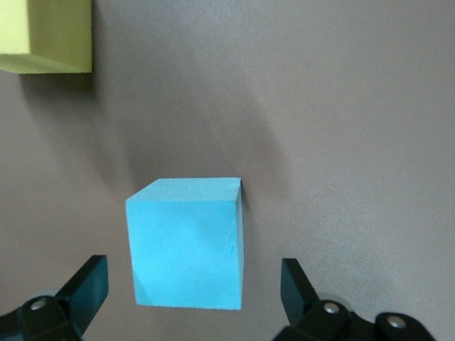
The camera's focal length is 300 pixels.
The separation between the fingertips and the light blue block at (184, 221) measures 3.3 centimetres.
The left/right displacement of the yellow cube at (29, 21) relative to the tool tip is 8.4 centimetres left.
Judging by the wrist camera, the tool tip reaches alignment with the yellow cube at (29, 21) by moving up.
